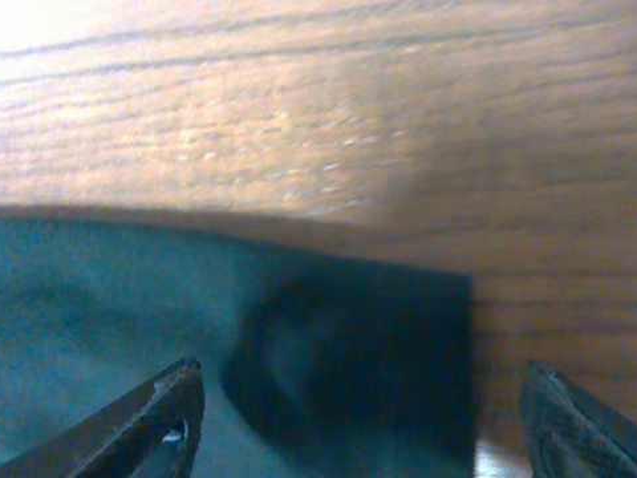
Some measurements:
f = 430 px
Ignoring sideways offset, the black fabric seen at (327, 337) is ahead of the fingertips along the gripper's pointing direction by 2 cm.
